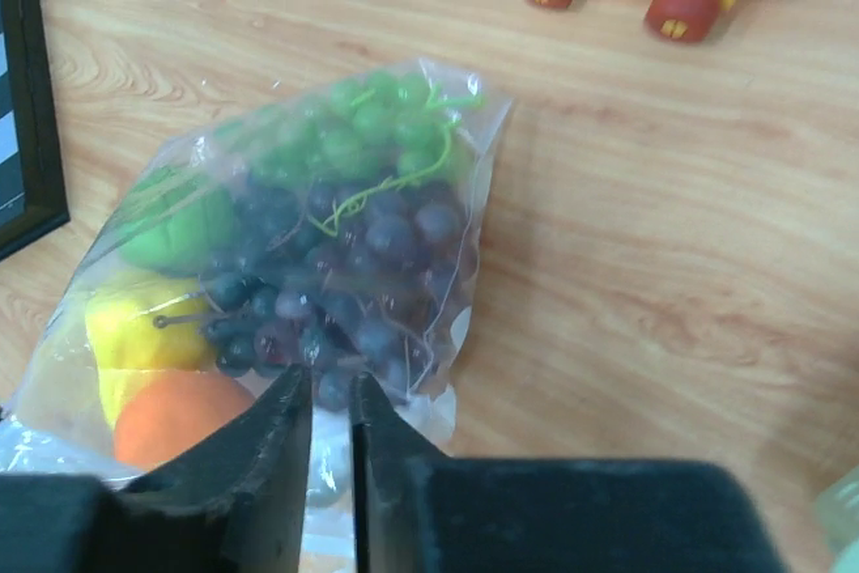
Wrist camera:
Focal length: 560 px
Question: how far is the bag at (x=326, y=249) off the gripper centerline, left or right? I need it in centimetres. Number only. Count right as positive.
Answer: -0.6

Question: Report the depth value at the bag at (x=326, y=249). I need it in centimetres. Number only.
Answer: 26.3

